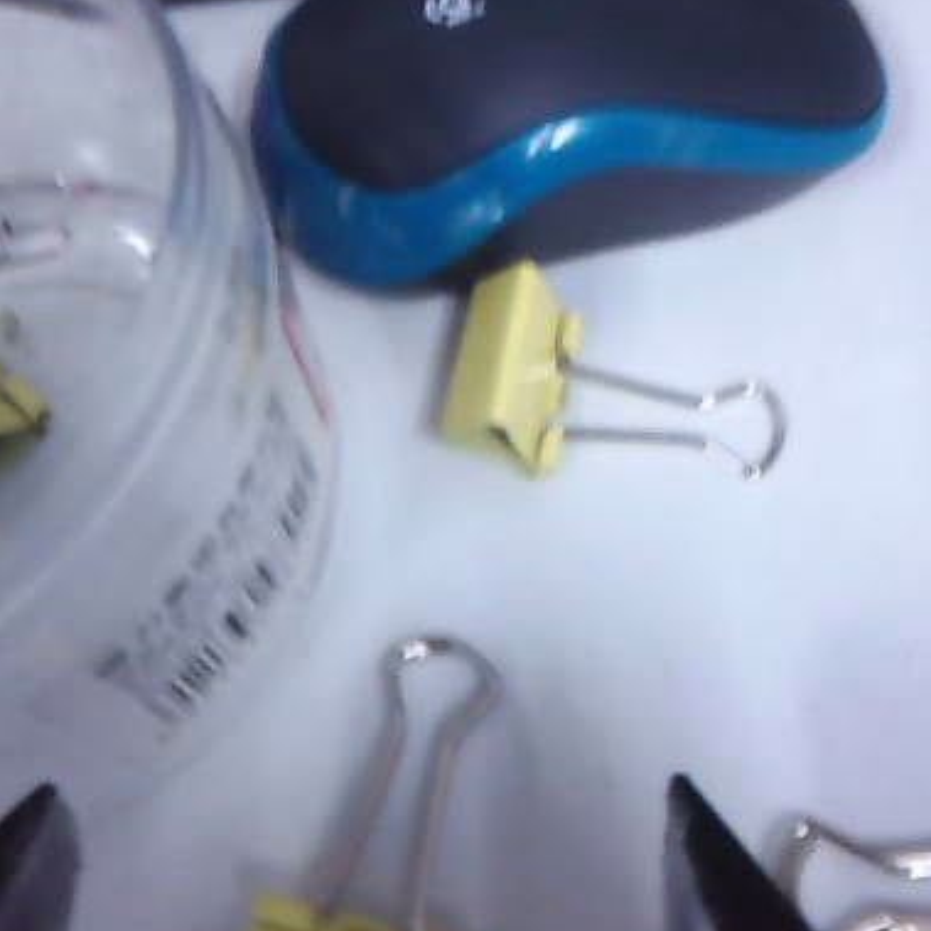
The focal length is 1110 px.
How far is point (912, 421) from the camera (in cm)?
16.0
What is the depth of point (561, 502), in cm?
15.7
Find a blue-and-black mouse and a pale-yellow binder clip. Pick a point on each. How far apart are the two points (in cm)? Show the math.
Blue-and-black mouse: at (561, 74), depth ≈ 14.8 cm
Pale-yellow binder clip: at (512, 374), depth ≈ 15.0 cm
Difference across the image ≈ 4.0 cm
Depth difference = 15.0 − 14.8 = 0.2 cm
Total distance = √(difference across the image² + depth difference²) = √(4.0² + 0.2²) = 4.0 cm
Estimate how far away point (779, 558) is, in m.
0.151
